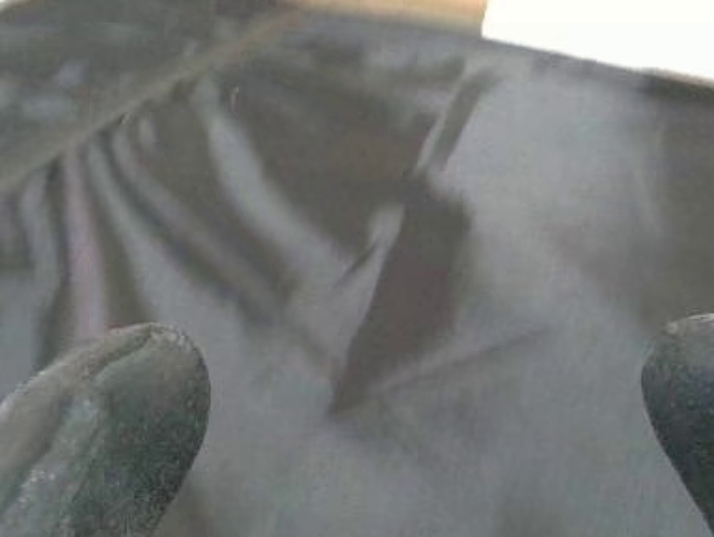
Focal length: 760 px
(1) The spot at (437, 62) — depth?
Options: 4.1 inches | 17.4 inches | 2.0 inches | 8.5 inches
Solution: 17.4 inches
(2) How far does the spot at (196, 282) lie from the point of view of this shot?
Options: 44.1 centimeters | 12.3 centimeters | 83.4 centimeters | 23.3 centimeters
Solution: 23.3 centimeters
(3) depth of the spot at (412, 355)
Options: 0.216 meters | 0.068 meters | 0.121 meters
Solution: 0.216 meters
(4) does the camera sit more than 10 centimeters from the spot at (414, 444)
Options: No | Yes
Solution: Yes
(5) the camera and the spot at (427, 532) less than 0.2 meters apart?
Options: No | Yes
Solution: Yes
